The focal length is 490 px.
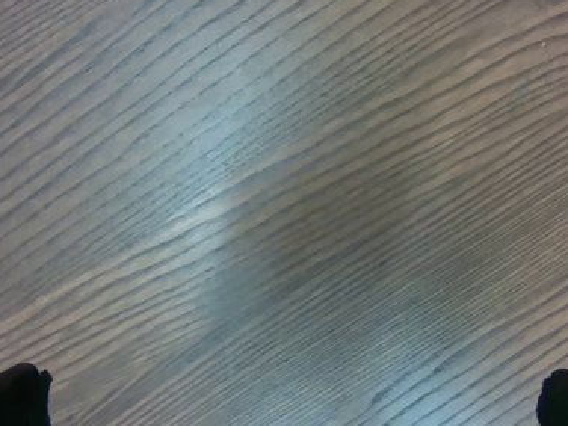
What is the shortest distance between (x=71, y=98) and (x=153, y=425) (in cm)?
20.7

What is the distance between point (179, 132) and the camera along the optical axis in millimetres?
292

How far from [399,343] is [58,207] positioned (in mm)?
226

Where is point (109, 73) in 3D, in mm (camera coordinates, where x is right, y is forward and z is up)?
(-100, 287, 81)

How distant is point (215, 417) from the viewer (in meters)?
0.32

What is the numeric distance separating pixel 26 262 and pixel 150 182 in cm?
8.9

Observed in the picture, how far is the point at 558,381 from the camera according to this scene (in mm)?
88

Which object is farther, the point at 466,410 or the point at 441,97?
the point at 466,410

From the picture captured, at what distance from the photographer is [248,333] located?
0.31 m

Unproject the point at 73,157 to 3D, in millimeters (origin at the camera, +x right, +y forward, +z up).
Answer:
(-123, 293, 32)

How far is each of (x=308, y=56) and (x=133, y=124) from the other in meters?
0.11

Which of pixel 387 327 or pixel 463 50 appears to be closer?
pixel 463 50

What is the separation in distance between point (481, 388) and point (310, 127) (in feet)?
0.67

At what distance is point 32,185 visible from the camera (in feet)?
0.97

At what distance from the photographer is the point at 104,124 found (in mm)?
291

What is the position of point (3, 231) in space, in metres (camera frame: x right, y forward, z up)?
(-0.166, 0.298, -0.011)

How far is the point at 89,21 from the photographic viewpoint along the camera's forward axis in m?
0.28

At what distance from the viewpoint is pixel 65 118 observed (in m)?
0.29

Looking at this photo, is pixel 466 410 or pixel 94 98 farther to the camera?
pixel 466 410

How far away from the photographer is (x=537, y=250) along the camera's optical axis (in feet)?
1.00

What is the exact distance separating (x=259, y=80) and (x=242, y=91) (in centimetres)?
1.2
